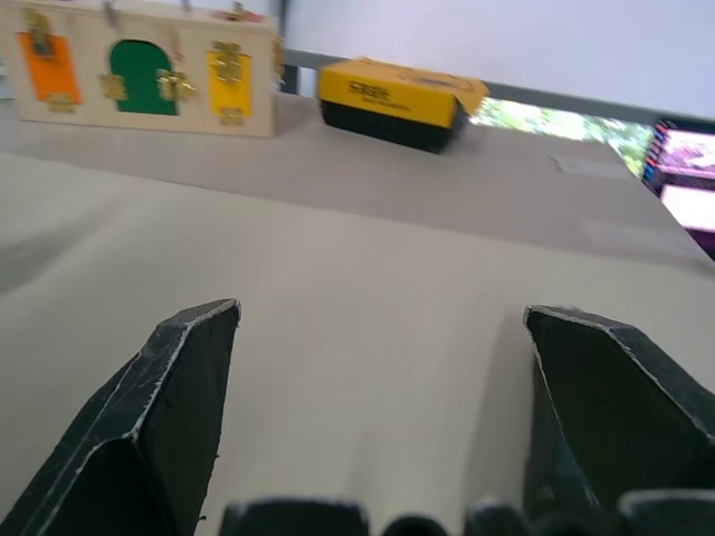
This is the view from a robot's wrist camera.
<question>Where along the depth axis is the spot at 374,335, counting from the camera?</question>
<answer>~27.9 cm.</answer>
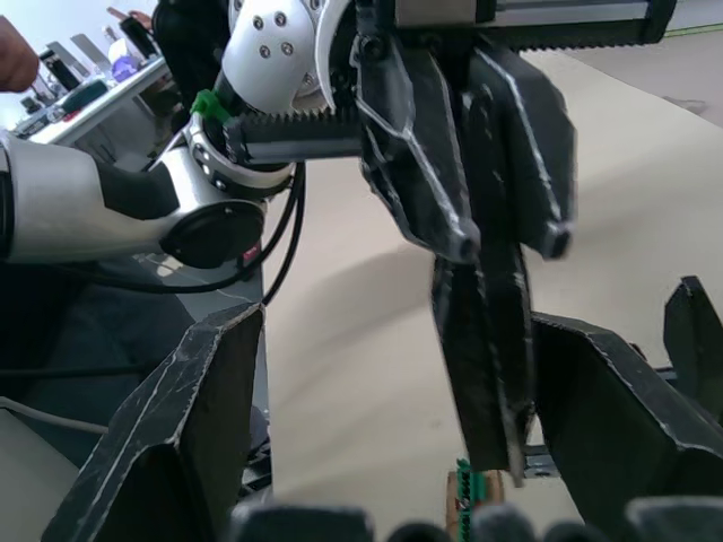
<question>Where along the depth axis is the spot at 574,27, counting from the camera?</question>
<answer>~10.1 cm.</answer>
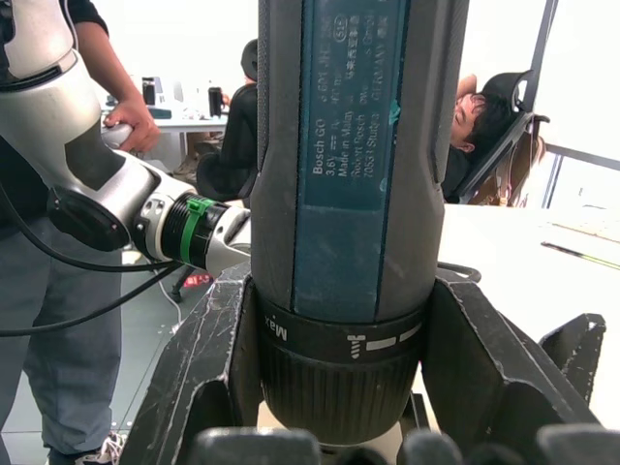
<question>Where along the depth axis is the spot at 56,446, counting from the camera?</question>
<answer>~76.8 cm.</answer>
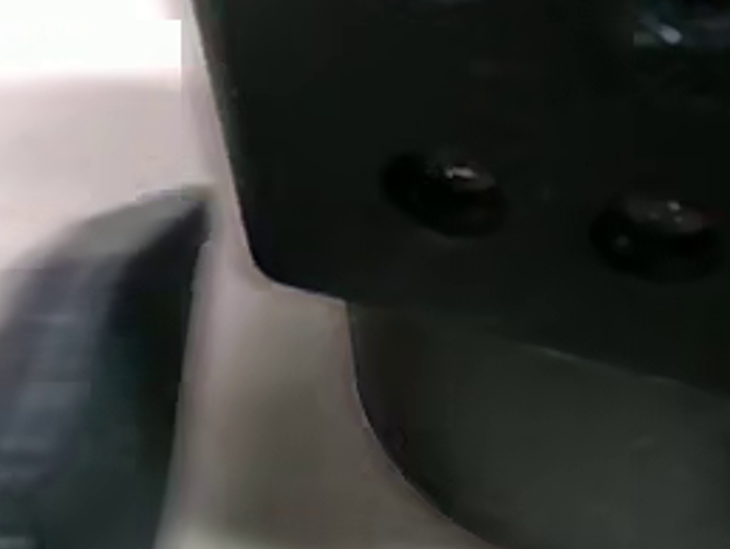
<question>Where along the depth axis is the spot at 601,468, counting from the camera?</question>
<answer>~7.3 cm.</answer>
